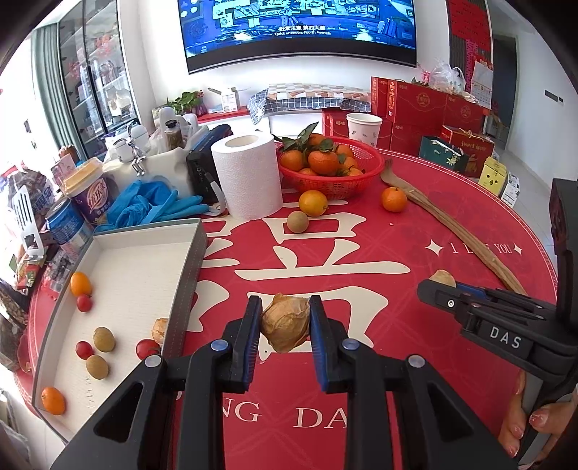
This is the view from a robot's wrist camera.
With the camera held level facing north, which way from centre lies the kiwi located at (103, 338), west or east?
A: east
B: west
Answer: B
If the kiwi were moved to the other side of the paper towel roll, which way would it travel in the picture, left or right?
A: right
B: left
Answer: A
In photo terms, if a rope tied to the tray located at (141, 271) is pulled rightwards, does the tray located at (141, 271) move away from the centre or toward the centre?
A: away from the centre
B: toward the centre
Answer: B
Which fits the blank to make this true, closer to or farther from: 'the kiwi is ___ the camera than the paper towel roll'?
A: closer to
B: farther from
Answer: A
